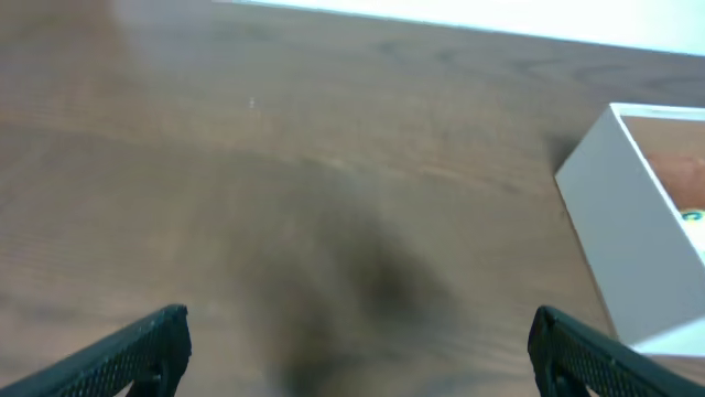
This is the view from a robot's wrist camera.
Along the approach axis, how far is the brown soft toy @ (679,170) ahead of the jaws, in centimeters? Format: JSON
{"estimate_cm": 19.9}
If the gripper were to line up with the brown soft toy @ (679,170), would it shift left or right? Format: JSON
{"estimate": "right"}
